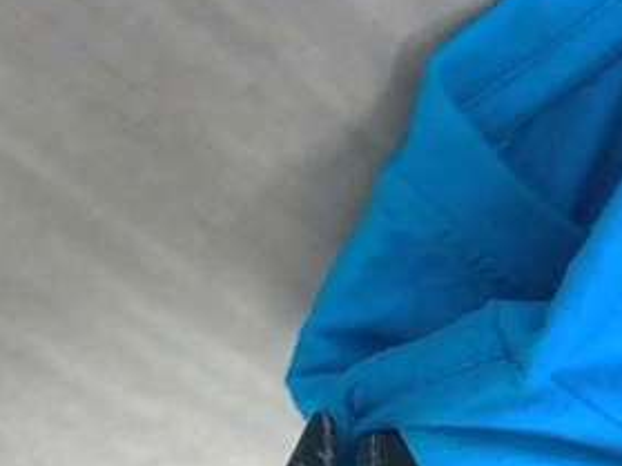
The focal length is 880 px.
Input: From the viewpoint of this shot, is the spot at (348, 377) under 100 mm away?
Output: nope
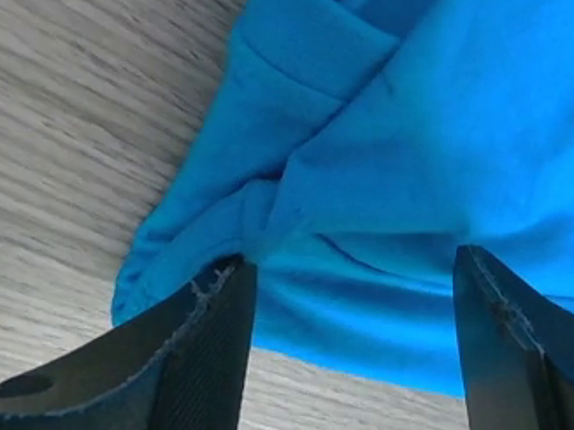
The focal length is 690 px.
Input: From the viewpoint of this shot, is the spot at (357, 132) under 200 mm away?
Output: yep
